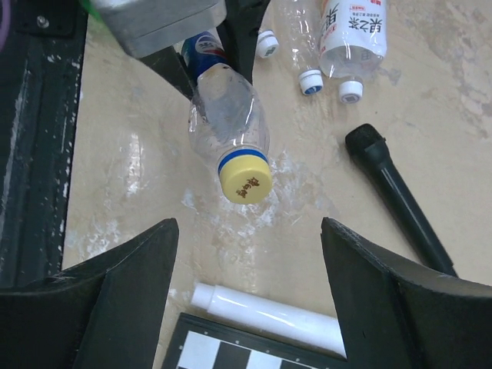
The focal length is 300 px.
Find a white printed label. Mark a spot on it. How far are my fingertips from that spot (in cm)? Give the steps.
Where the fingertips would meet: pixel (249, 225), depth: about 14.9 cm
White printed label: pixel (354, 23), depth: about 38.7 cm
Ahead = object depth - fingertip depth = 38.7 - 14.9 = 23.8 cm
Right of the fingertips: about 13.4 cm
Down from the fingertips: about -23.2 cm
Total distance = sqrt(ahead^2 + right^2 + down^2) = sqrt(23.8^2 + 13.4^2 + (-23.2)^2) = 35.8 cm
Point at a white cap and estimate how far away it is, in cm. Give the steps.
Pixel: (350, 90)
Edge pixels: (339, 92), (362, 92)
Size in pixels = 362 - 339 = 23 px
Real size: about 2.9 cm
Distance from the camera = focal length * real size / size in pixels = 300 * 2.9 / 23 = 37.8 cm
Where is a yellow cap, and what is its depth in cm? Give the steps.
Pixel: (247, 182)
Edge pixels: (240, 155), (252, 203)
Size in pixels = sqrt((252 - 240)^2 + (203 - 155)^2) = 49 px
Real size: about 3.0 cm
Distance from the camera = focal length * real size / size in pixels = 300 * 3.0 / 49 = 18.4 cm
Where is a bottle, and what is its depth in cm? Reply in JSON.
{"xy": [227, 132], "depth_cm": 18.7}
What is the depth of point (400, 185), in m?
0.388
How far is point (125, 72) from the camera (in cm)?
40.3
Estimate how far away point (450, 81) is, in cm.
48.5
